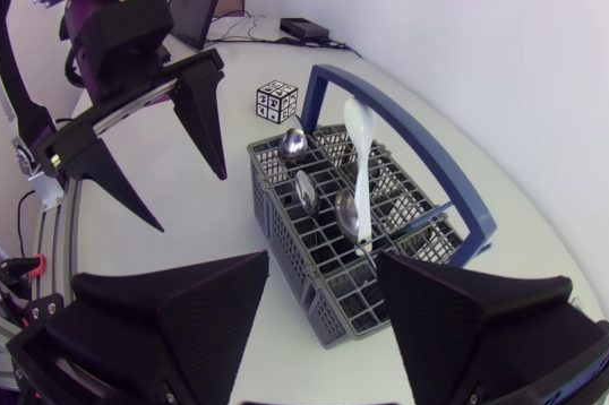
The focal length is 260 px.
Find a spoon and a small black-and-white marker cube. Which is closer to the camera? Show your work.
Spoon: at (360, 122), depth ≈ 18.6 cm
Small black-and-white marker cube: at (276, 95), depth ≈ 45.6 cm
Comparison: 18.6 < 45.6
Answer: spoon
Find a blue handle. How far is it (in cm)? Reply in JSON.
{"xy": [327, 74], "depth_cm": 21.1}
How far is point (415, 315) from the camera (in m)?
0.076
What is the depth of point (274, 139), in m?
0.272
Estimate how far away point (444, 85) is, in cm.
63.5
